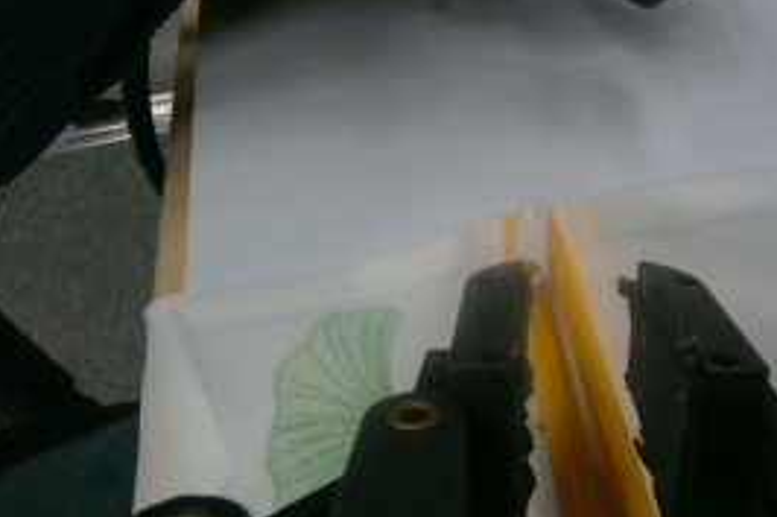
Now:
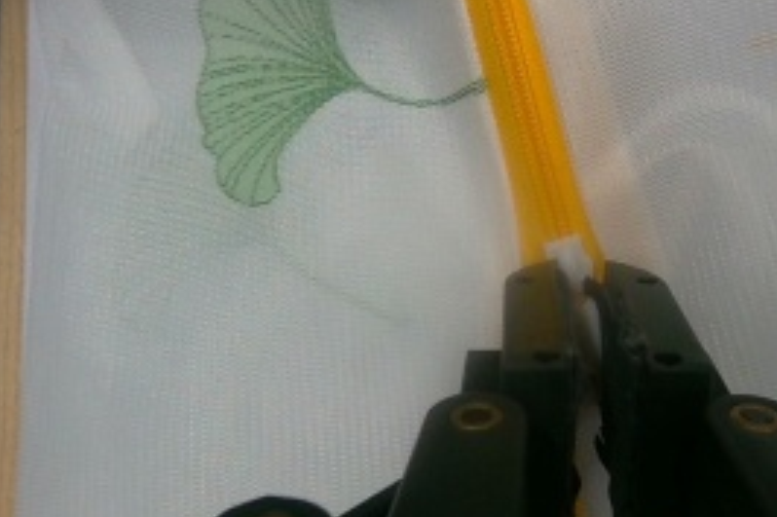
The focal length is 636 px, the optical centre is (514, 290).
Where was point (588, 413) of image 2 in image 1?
on the gripper
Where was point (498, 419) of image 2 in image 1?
on the gripper
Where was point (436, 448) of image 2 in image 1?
on the gripper
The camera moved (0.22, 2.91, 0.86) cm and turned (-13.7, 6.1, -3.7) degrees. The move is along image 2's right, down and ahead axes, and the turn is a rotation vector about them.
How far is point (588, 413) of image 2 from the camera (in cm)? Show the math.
Match in image 1: it moves with the camera, so can't triangulate
Estimated depth ≈ 9.3 cm
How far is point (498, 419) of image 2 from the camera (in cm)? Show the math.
Match in image 1: it moves with the camera, so can't triangulate
Estimated depth ≈ 6.9 cm
